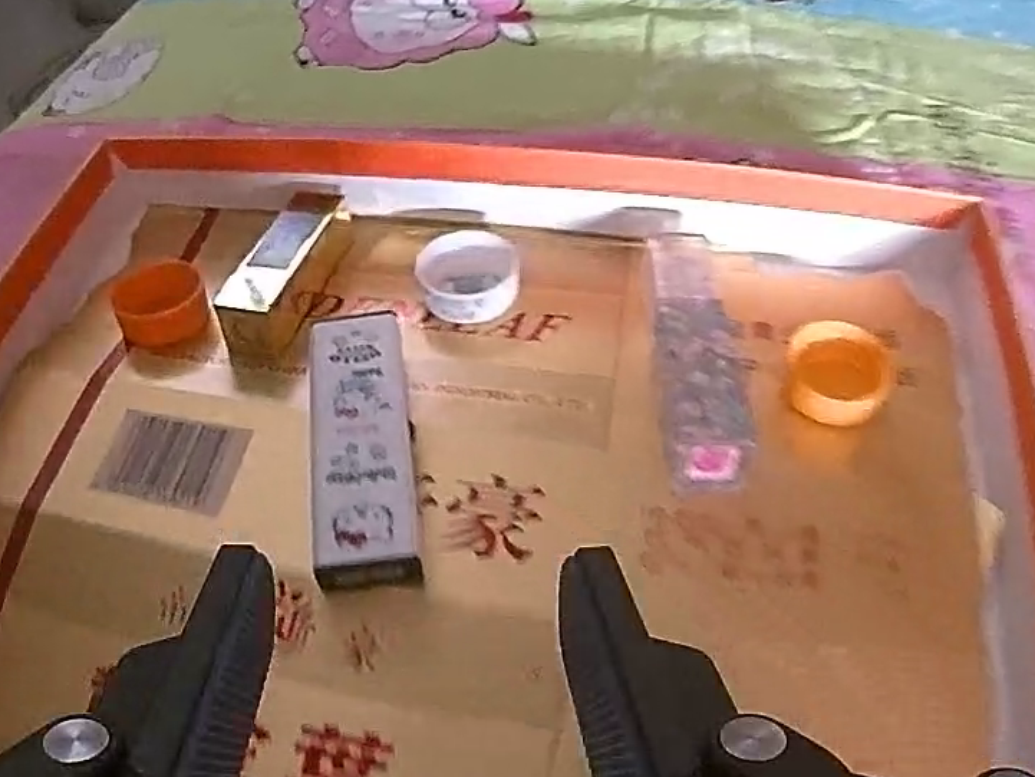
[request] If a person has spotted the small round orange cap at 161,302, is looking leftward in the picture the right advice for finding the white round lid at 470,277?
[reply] No.
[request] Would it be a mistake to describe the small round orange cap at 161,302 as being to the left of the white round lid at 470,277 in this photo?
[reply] No.
